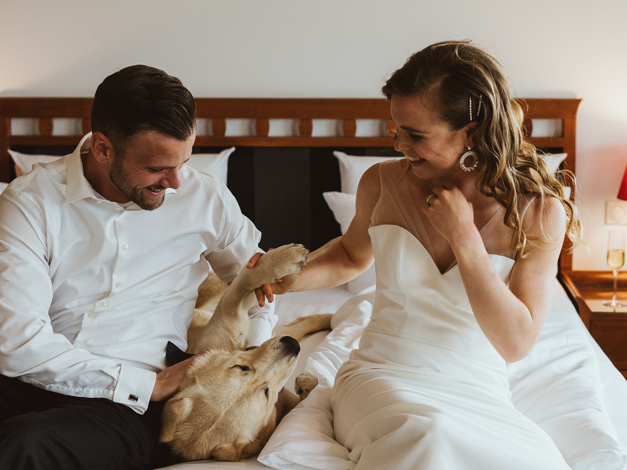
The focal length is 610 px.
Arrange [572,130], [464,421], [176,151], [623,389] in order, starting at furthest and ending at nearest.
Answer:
[572,130] > [623,389] > [176,151] > [464,421]

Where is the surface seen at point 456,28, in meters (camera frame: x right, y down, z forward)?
(0.70, -1.01, 2.95)

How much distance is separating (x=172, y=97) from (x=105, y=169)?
29cm

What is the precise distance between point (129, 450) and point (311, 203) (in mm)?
1888

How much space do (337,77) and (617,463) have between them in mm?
2254

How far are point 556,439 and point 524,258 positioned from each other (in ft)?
1.34

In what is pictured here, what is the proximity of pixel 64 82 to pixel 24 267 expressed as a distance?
196 centimetres

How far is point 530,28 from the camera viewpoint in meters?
2.92

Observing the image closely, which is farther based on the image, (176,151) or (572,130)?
(572,130)

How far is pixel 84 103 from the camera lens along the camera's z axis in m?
3.02

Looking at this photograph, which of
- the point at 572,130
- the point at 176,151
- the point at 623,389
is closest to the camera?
the point at 176,151

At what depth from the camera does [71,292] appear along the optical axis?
1527mm

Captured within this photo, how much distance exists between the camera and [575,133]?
2.94m

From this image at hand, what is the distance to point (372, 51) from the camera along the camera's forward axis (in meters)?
2.99

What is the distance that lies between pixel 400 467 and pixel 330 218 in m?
1.99

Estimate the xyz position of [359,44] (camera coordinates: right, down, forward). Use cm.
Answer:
(23, -94, 299)

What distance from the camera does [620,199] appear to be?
9.46 feet

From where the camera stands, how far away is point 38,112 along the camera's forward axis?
3.04 metres

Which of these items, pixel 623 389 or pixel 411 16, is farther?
pixel 411 16

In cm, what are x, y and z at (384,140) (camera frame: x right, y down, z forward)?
(35, -47, 302)

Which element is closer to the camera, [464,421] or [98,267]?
[464,421]

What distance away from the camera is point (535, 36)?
293 cm

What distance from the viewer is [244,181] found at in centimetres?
305
